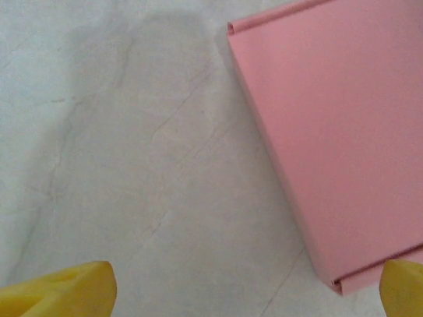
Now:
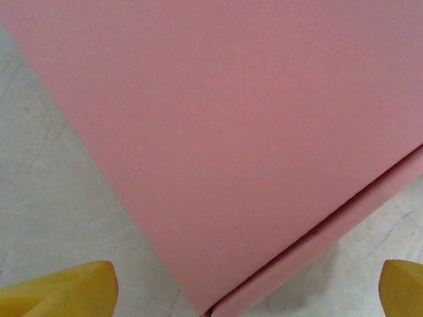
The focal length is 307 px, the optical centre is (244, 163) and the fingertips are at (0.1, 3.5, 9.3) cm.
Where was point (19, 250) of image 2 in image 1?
[174, 212]
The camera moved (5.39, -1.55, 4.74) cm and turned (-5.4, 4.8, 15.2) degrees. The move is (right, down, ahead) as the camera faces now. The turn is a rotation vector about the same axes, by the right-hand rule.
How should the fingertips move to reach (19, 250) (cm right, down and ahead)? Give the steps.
Same point in image 1: (174, 212)
Lens distortion: small
Corrected for the turn = (174, 212) rotated by (5.4, -4.8, -15.2) degrees = (160, 204)
Parallax in x = 160 - 19 = 141 px
Pixels from centre = 160 - 244 = -84 px
Depth = (focal length * move right - pixels from centre * move ahead) / parallax = (307 * 5.39 - (-84) * 4.74) / 141 = (1654.73 - (-398.16)) / 141 = 2052.89 / 141 = 14.6 cm
Right of the camera ~ -10.9 cm
Down from the camera ~ 4.2 cm
From the fingertips = (right, down, depth) - fingertips = (-10.9, 4.2, 14.6) - (0.1, 3.5, 9.3) = (-11.0, 0.7, 5.3) cm
Between the fingers? no
